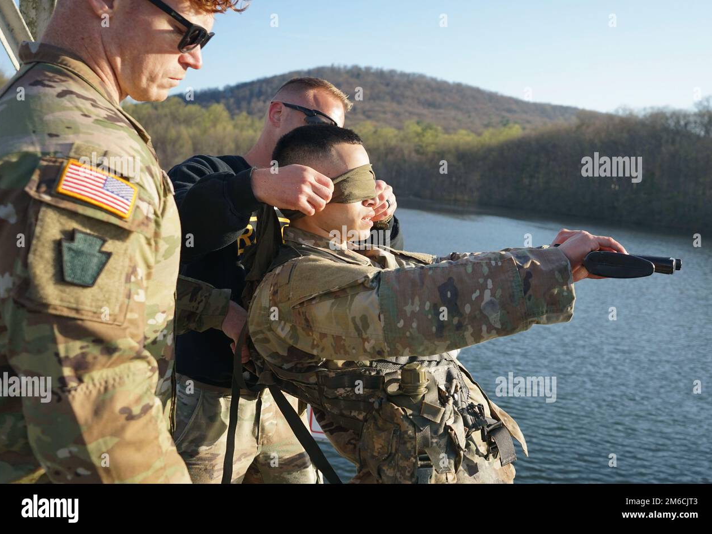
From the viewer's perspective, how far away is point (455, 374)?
98.3 inches

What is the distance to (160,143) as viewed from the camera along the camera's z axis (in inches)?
3064

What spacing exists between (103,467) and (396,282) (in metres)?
0.97

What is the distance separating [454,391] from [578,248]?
0.75 meters

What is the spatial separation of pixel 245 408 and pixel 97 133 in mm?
1743

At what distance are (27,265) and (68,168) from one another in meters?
0.23

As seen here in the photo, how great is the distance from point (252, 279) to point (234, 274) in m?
0.45

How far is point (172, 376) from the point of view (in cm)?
194

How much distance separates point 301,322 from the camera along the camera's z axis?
2.15 m

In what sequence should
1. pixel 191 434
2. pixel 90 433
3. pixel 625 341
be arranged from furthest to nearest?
1. pixel 625 341
2. pixel 191 434
3. pixel 90 433

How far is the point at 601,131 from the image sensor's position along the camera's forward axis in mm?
79391

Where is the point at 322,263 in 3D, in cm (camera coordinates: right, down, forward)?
(-11, -1, 219)

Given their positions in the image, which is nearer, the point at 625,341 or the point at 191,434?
the point at 191,434

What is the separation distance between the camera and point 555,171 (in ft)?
259

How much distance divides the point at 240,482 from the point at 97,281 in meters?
1.99

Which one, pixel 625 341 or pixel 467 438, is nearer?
pixel 467 438

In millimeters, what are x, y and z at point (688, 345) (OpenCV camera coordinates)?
(11396, 2685, 22076)

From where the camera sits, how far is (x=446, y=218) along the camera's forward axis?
56924mm

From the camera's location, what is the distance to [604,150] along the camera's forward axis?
7746cm

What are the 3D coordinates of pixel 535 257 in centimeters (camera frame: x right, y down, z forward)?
(55, -3, 196)

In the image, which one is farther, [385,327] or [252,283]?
[252,283]

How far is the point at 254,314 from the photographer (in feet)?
7.63

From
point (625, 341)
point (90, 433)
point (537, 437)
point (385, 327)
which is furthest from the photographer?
point (625, 341)
